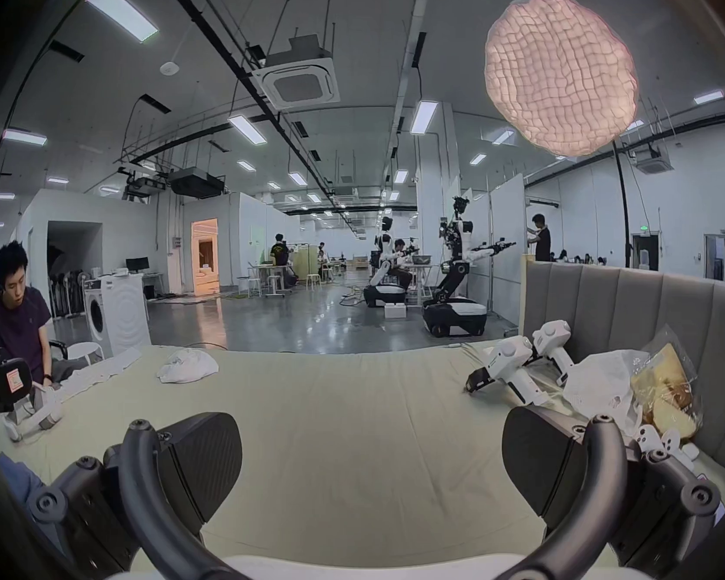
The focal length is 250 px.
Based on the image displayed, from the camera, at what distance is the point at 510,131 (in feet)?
17.93

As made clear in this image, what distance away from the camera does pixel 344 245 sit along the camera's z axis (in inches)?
282.04

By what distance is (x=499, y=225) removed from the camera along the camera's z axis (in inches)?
110.40

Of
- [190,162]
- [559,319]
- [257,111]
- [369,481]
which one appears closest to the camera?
[369,481]

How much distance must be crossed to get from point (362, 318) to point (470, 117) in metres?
6.36

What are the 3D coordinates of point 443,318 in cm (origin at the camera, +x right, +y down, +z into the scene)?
(84.1, 29.9, 244.9)

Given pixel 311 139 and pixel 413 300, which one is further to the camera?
pixel 311 139

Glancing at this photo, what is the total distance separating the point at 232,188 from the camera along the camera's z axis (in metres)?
6.60

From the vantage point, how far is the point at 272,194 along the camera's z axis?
730.9cm

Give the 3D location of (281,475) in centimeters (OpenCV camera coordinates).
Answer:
(-15.5, 34.0, 35.7)

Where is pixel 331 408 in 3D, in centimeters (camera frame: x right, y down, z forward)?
(-8.3, 30.8, 59.3)

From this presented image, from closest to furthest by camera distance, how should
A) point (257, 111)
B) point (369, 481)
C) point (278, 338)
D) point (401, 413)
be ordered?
point (369, 481) → point (401, 413) → point (278, 338) → point (257, 111)

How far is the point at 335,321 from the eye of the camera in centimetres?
342.1

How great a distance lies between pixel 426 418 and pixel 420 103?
4.31 metres

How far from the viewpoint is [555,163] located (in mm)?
5073

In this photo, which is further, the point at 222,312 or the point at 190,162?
the point at 190,162

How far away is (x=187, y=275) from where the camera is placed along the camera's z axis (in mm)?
6282

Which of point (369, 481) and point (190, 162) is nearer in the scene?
point (369, 481)

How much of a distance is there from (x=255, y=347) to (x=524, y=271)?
8.039 ft

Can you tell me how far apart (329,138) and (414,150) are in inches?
100.24

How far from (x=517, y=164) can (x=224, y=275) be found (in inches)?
396.82

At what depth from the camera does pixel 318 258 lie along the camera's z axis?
273.30 inches

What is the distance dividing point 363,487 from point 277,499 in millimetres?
148
